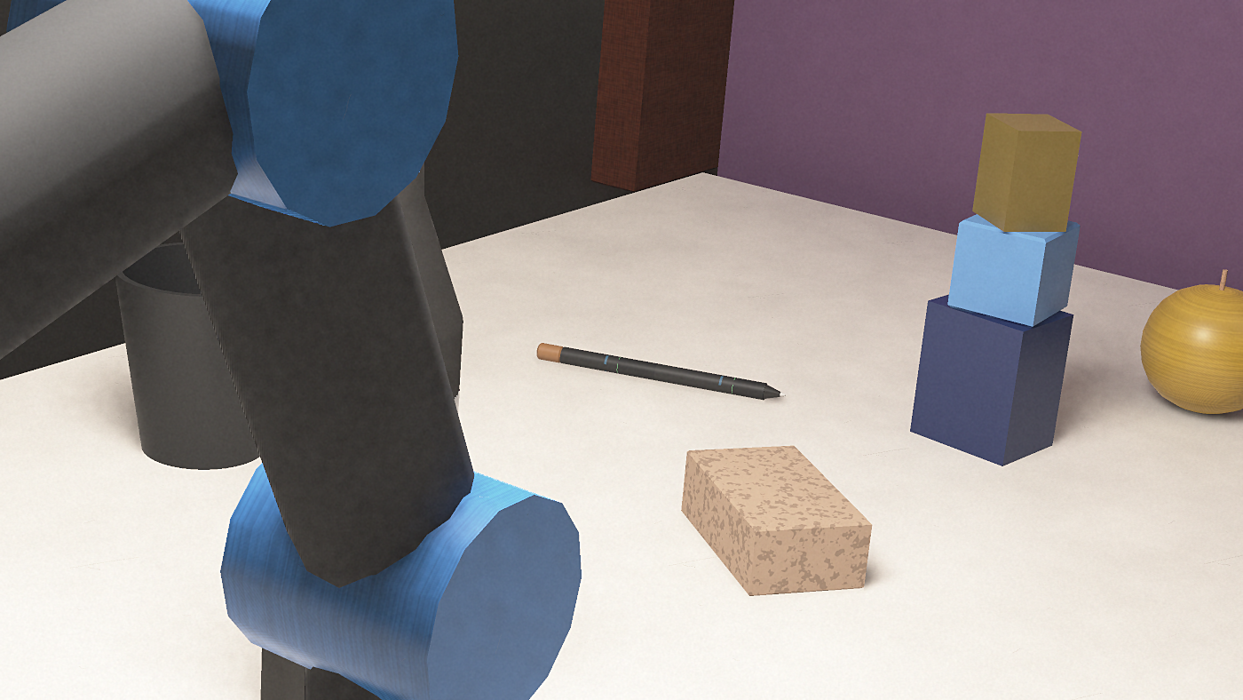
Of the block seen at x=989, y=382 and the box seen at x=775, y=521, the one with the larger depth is the block.
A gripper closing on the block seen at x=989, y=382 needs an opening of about 67 mm.
